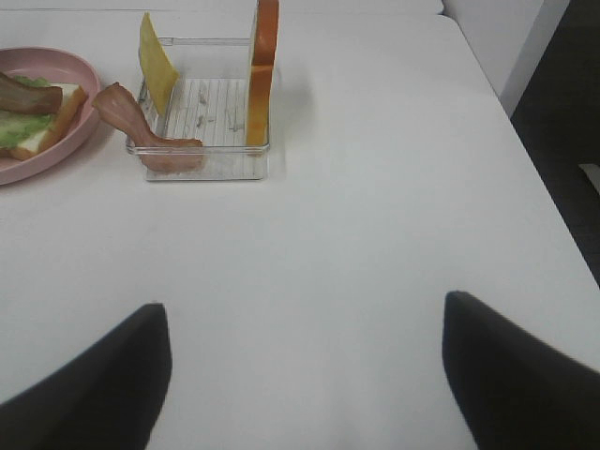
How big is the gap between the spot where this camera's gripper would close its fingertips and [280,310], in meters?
0.26

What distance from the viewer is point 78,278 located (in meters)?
0.39

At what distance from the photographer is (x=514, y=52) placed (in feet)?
1.73

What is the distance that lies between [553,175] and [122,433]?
166.2 cm

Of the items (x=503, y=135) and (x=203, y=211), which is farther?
(x=503, y=135)

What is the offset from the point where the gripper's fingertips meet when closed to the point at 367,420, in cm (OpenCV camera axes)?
(4.6, 11.5, 20.5)

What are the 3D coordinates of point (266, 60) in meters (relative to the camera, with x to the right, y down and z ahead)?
(-0.029, -0.129, 0.413)

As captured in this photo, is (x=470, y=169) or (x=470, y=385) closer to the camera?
(x=470, y=385)

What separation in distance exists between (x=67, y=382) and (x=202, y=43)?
520mm

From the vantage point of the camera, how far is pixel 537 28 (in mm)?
488

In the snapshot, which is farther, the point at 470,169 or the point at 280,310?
the point at 470,169

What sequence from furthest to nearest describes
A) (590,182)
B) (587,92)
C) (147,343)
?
(587,92) > (590,182) > (147,343)

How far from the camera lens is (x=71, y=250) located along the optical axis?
0.41m

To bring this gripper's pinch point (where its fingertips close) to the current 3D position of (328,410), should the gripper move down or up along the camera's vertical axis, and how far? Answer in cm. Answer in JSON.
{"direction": "down", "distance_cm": 11.0}

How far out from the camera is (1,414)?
7.2cm

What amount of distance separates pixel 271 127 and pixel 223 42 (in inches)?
4.71

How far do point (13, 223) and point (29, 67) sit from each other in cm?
22.8

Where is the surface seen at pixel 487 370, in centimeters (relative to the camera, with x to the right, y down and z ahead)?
(3.8, 3.3, 9.7)

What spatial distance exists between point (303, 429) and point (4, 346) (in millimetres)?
230

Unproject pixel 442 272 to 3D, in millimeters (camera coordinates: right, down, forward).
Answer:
(124, 56, 407)

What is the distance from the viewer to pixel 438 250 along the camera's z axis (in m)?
0.42

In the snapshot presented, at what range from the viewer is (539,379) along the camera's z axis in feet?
0.26

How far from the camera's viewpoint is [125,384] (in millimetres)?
92

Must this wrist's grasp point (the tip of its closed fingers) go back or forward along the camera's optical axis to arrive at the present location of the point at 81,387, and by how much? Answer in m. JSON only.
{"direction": "back", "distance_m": 0.041}

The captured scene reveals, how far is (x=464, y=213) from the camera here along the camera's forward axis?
45.0 cm

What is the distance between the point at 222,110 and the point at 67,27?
0.902 ft

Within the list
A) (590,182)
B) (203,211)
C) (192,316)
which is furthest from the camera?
(590,182)
